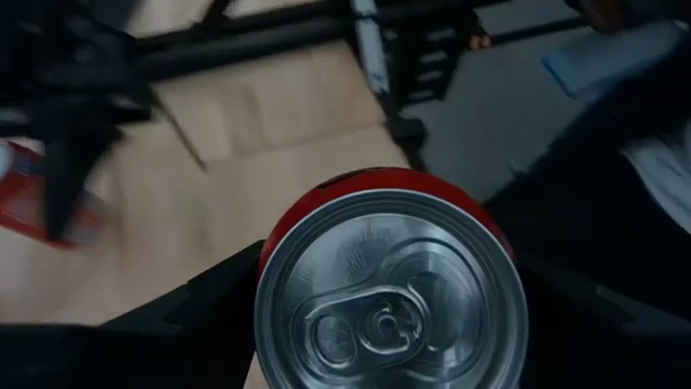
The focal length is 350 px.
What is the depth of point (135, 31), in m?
0.495
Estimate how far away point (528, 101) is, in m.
1.389
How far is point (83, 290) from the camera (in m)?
0.347
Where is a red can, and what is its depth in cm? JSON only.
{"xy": [391, 284], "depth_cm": 6.9}
